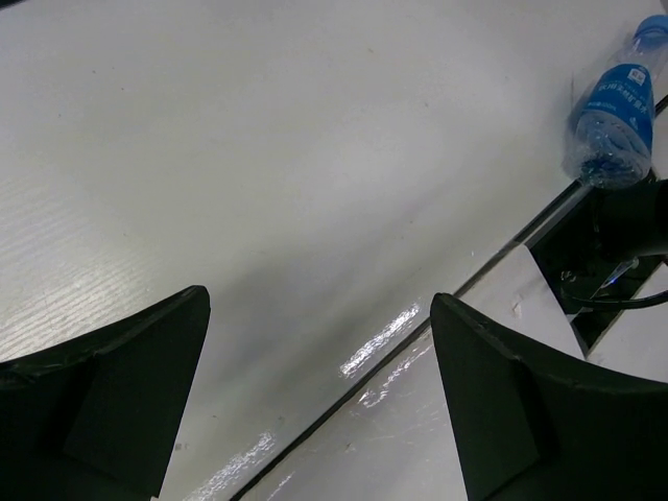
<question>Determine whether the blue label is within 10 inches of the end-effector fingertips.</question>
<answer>no</answer>
